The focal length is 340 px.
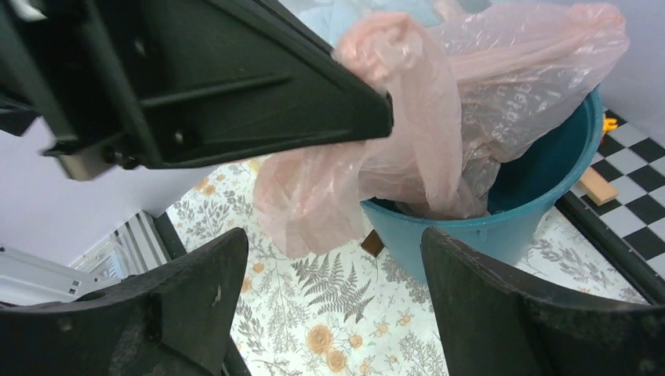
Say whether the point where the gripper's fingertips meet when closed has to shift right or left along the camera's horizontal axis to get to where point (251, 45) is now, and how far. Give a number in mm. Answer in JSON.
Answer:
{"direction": "left", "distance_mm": 25}

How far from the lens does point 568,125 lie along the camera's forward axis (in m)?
0.316

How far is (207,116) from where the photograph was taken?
0.119 meters

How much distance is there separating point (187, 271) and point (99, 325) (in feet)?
0.119

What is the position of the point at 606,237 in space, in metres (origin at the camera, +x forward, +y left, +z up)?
(0.436, -0.353, -0.060)

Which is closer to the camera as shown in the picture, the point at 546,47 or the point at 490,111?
the point at 546,47

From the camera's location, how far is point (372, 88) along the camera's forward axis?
109 mm

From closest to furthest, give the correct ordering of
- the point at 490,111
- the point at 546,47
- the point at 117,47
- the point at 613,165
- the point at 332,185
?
1. the point at 117,47
2. the point at 332,185
3. the point at 546,47
4. the point at 490,111
5. the point at 613,165

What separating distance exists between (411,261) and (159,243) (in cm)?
56.3

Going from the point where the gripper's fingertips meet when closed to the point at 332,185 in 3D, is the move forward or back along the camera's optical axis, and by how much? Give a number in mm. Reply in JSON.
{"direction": "back", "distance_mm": 20}

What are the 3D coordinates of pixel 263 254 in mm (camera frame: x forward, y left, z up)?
(626, 134, -115)

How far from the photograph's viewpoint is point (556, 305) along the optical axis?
62 millimetres

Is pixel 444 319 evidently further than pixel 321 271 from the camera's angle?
No

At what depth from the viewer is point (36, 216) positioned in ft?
2.158

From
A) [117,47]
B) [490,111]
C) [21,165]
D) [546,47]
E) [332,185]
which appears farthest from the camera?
[21,165]

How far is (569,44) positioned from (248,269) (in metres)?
0.557

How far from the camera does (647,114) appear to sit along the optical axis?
510mm

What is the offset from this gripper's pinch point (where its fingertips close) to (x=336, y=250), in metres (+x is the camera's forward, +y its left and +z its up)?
(0.437, -0.001, -0.082)

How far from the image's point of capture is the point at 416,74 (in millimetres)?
121

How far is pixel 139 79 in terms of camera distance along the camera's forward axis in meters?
0.106

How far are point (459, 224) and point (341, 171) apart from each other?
16.4 centimetres

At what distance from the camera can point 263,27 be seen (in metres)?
0.099

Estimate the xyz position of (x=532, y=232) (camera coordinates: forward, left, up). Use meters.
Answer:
(0.330, -0.193, -0.040)

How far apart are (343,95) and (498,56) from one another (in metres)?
0.218

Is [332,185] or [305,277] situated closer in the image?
[332,185]

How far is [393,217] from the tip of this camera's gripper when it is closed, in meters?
0.152

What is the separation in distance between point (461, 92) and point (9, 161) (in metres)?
0.733
